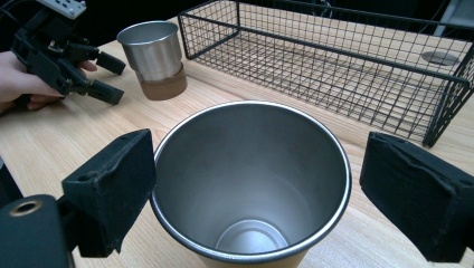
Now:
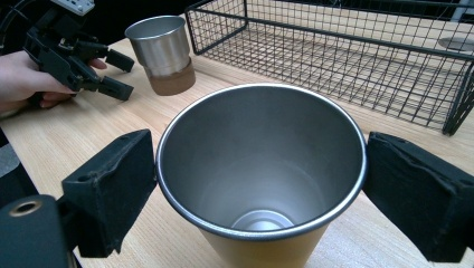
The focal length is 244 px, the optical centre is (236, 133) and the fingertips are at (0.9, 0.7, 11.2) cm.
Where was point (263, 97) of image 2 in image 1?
[257, 115]
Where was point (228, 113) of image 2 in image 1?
[223, 128]
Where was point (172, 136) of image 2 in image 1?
[167, 148]
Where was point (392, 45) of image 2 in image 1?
[378, 61]
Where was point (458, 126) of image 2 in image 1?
[437, 139]
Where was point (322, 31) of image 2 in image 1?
[312, 44]
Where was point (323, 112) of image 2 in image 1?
[313, 133]
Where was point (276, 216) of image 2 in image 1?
[266, 226]
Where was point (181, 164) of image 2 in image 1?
[174, 175]
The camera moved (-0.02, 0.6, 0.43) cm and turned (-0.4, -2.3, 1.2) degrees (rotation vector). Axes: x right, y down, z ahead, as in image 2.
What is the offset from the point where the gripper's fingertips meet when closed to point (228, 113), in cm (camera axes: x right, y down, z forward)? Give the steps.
Match in image 1: (223, 128)
Lens distortion: small
Without the rotation = (223, 128) rotated by (0.4, 2.3, -1.2) degrees = (233, 126)
Disparity in y = 126 - 113 = 13 px
Pixels from centre = 126 - 133 = -7 px
Depth = (focal length * move down - pixels from centre * move ahead) / disparity = (244 * 0.6 - (-7) * 0.43) / 13 = (146.4 - (-3.01)) / 13 = 149.41 / 13 = 11.5 cm
Right of the camera = (x - centre x) * depth / focal length = (228 - 236) * 11.5 / 244 = -0.4 cm
Down from the camera = (y - centre y) * depth / focal length = (113 - 133) * 11.5 / 244 = -0.9 cm
From the fingertips = (right, down, depth) - fingertips = (-0.4, -0.9, 11.5) - (0.9, 0.7, 11.2) = (-1.3, -1.6, 0.3) cm
Would the fingertips close on that exact spot? maybe
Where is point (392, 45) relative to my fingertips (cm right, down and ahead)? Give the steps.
Match in image 1: (378, 61)
Lens distortion: small
Without the rotation = (378, 61) rotated by (0.4, 2.3, -1.2) degrees = (390, 54)
Disparity in y = 54 - 45 = 9 px, too small to triangulate
Estimated depth ~ 21.6 cm
Right of the camera ~ 14.0 cm
Down from the camera ~ -7.9 cm
From the fingertips = (right, down, depth) - fingertips = (14.0, -7.9, 21.6) - (0.9, 0.7, 11.2) = (13.1, -8.6, 10.4) cm
Would the fingertips close on that exact spot? no
